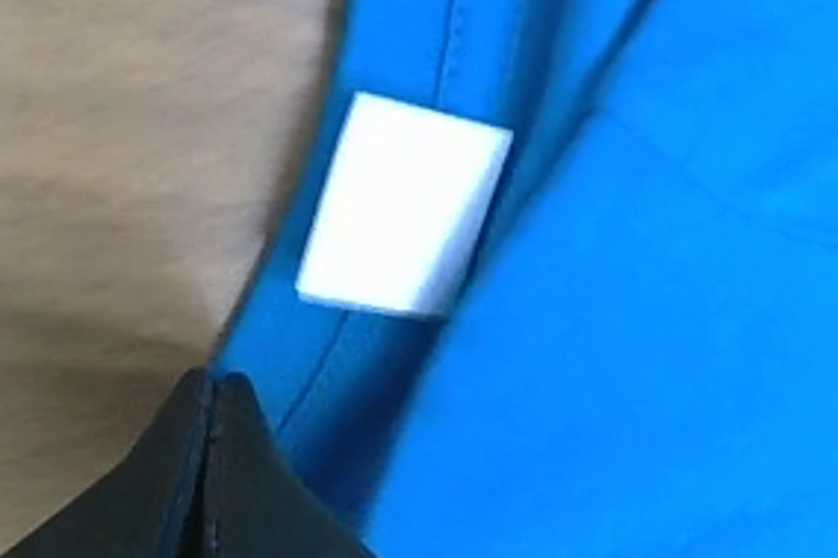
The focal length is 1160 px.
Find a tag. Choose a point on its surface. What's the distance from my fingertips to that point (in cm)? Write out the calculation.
Where the fingertips would meet: pixel (211, 399), depth: about 14.9 cm
Tag: pixel (414, 172), depth: about 14.2 cm
Forward = object depth - fingertip depth = 14.2 - 14.9 = -0.7 cm
Right of the fingertips: about 2.5 cm
Down from the fingertips: about -2.9 cm
Straight-line distance = sqrt(forward^2 + right^2 + down^2) = sqrt((-0.7)^2 + 2.5^2 + (-2.9)^2) = 3.9 cm
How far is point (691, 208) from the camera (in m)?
0.15
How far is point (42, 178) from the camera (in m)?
0.14
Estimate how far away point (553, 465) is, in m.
0.16
